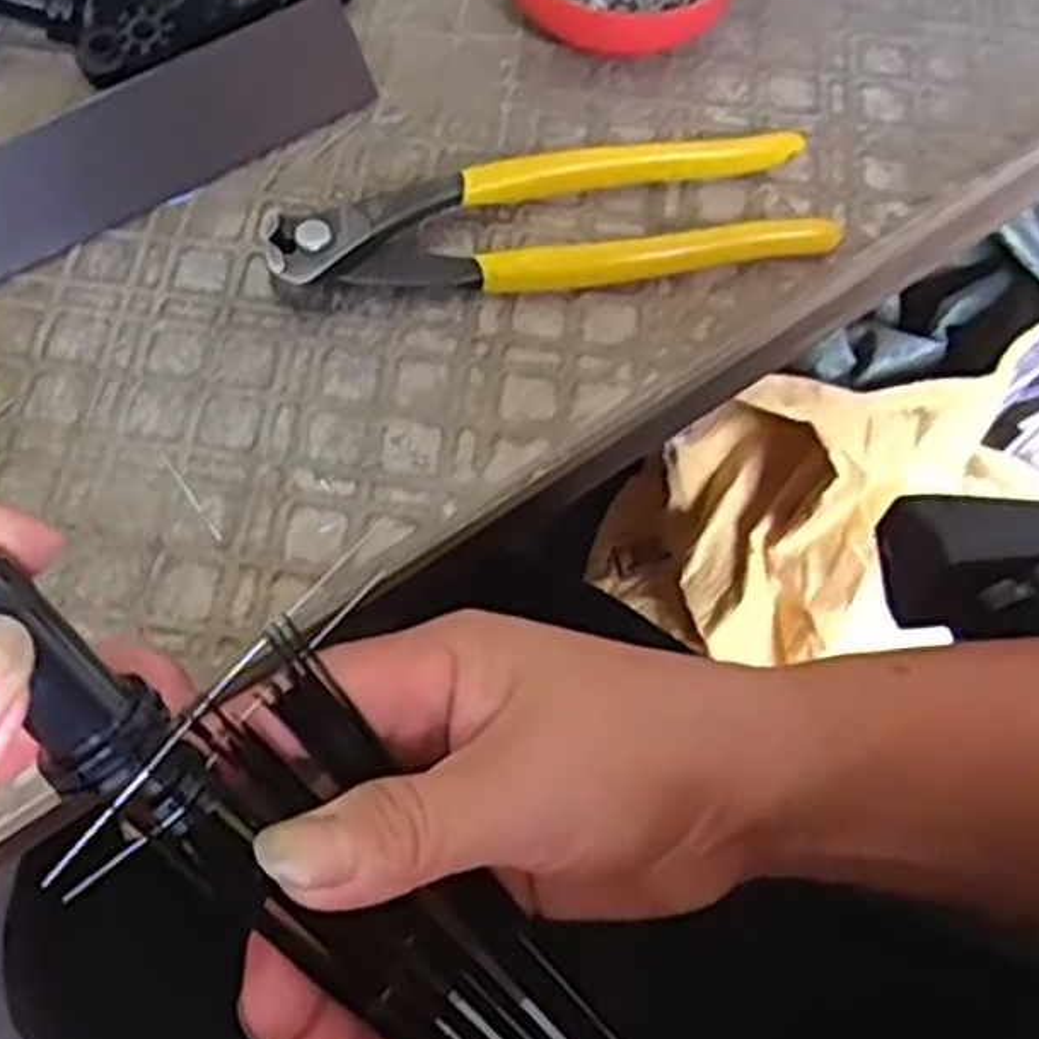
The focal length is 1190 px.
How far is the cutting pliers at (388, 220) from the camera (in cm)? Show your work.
Opposite edges: (276, 281), (831, 220)
Real size parallel to the image plane ~ 16.8 cm
Size in the image = sqrt((831 - 276)**2 + (281 - 220)**2) = 558 px
Depth = focal length * real size / size in the image = 1190 * 16.8 / 558 = 35.8 cm
